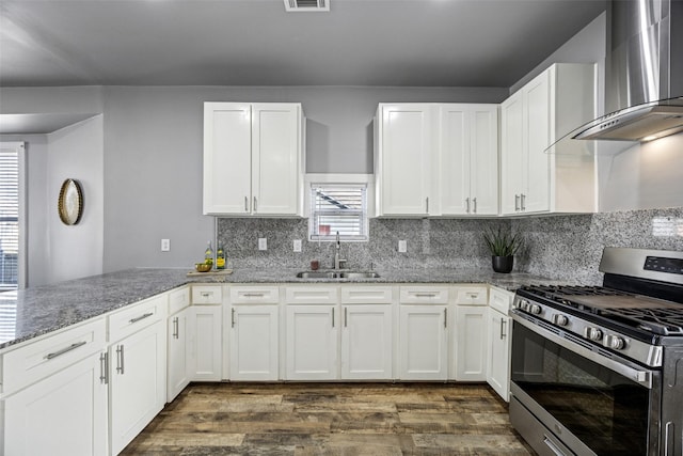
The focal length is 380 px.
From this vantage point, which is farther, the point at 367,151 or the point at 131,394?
the point at 367,151

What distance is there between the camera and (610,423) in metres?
1.49

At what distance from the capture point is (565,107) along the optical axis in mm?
2434

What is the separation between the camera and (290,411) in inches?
102

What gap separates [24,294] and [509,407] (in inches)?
116

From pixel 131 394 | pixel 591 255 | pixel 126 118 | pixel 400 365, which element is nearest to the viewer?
pixel 131 394

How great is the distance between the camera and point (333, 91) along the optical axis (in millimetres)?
3605

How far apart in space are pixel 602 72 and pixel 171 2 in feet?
8.88

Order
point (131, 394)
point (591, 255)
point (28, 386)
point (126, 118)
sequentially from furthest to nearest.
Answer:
point (126, 118), point (591, 255), point (131, 394), point (28, 386)

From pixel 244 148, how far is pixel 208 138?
316 mm

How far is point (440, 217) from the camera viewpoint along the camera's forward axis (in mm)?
3402

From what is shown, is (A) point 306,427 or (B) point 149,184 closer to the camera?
(A) point 306,427

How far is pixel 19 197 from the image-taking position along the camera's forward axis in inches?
152

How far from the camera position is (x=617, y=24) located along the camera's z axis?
2.02 meters

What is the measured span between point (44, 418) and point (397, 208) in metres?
2.56

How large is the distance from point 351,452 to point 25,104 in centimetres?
412

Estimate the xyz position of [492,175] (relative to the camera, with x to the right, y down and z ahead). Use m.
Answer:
(1.28, -0.44, 3.22)

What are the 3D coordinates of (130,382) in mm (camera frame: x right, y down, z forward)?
(-1162, 853, 2088)

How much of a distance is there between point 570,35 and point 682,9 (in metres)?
1.14

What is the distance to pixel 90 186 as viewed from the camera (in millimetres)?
3633

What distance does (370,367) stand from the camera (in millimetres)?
2965

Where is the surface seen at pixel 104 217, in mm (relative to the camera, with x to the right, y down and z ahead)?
(-2255, -101, 3596)

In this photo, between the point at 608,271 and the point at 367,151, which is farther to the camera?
the point at 367,151
